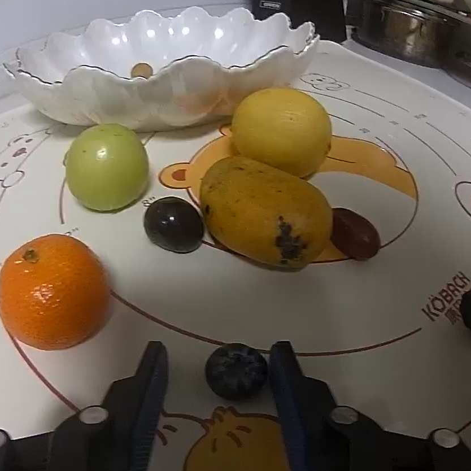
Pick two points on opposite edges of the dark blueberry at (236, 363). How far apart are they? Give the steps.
Actual size ≈ 2.0 cm
Opposite edges: (236, 343), (236, 400)
Size in pixels = 400 - 343 = 57 px
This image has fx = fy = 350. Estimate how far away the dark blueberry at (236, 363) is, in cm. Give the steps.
Depth = focal length · actual size / size in pixels = 350 · 2.0 / 57 = 12.3 cm
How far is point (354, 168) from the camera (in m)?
0.220
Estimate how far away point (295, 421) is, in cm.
8.1
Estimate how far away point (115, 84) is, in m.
0.178
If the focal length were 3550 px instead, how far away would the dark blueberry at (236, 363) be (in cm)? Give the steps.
Depth = focal length · actual size / size in pixels = 3550 · 2.0 / 57 = 124.6 cm
